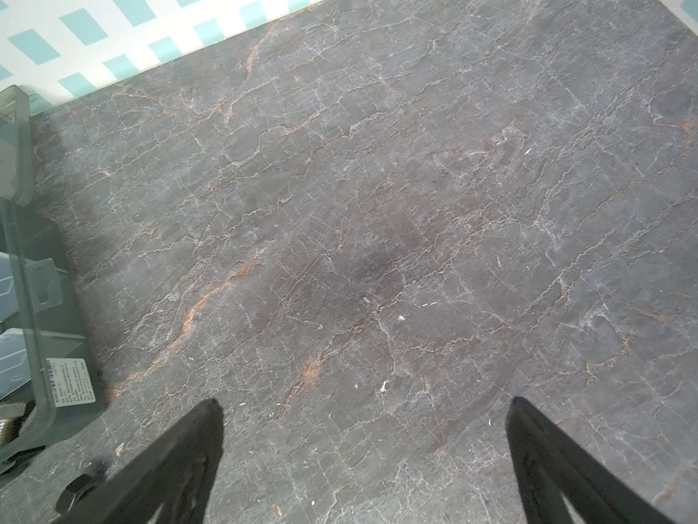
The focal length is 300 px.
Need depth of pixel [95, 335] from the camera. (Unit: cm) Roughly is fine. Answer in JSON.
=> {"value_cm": 27}
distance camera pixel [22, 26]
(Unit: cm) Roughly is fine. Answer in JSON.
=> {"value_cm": 33}
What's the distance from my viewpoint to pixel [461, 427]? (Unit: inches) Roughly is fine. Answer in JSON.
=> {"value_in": 8}
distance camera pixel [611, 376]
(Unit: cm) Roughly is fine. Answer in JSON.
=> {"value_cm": 19}
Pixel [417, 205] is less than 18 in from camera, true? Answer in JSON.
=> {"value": true}
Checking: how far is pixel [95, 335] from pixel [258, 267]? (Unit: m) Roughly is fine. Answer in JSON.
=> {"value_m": 0.15}
